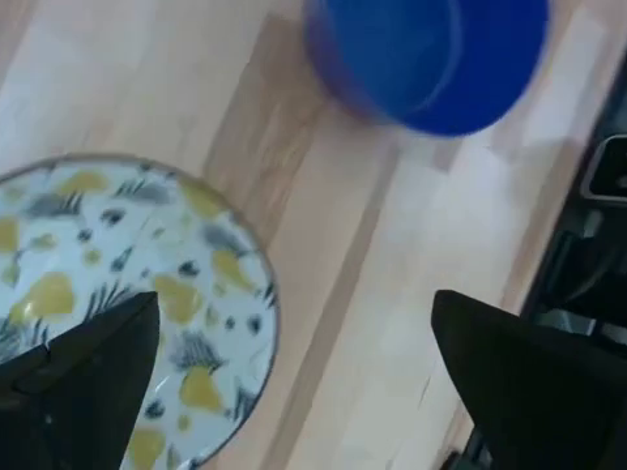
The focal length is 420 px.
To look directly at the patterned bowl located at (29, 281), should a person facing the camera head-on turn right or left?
Right
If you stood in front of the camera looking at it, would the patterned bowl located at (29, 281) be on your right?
Yes
